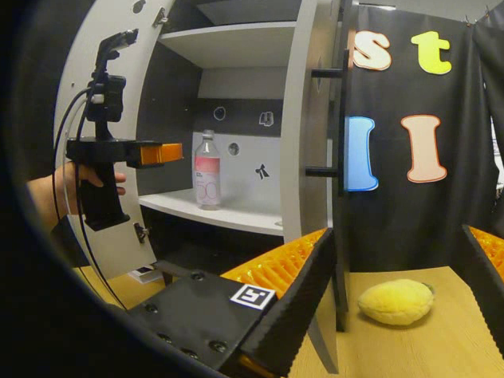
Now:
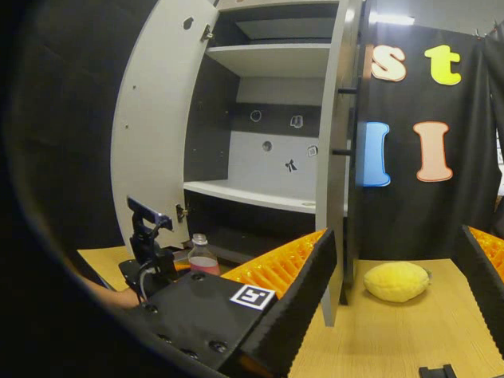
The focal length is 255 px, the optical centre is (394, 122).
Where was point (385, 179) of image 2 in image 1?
[372, 182]
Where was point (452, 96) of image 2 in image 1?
[442, 86]
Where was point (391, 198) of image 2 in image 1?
[379, 204]
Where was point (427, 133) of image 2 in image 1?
[417, 128]
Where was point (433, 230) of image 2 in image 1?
[428, 236]
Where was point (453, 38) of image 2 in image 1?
[441, 24]
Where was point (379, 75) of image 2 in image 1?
[362, 63]
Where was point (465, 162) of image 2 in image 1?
[459, 159]
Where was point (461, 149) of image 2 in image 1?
[454, 145]
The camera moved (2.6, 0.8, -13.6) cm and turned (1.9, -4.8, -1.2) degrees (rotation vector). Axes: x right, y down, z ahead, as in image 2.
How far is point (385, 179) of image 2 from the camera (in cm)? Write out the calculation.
Match in image 1: (372, 182)
Lens distortion: too large to triangulate
Depth by eye ≈ 101.8 cm
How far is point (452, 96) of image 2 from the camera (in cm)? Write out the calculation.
Match in image 1: (442, 86)
Lens distortion: too large to triangulate
Depth by eye ≈ 125.4 cm
